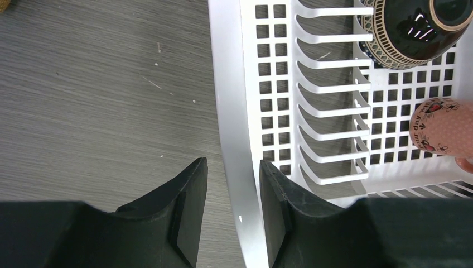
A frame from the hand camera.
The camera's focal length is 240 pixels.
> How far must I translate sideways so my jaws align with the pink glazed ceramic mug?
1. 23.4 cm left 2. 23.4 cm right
2
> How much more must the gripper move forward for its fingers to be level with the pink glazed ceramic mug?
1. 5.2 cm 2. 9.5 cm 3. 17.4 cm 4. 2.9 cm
2
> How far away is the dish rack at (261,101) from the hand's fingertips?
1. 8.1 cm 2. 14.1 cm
2
